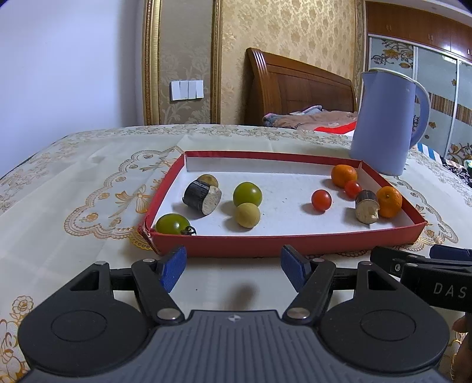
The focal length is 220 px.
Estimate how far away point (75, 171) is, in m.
0.352
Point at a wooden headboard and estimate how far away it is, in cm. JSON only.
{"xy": [286, 85], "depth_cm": 130.0}
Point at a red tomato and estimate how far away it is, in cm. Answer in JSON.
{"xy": [321, 201], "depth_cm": 25.8}
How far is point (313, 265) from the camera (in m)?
0.097
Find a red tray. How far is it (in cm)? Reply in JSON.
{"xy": [287, 180], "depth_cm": 33.9}
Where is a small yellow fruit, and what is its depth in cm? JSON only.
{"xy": [248, 214], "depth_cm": 22.8}
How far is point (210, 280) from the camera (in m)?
0.176
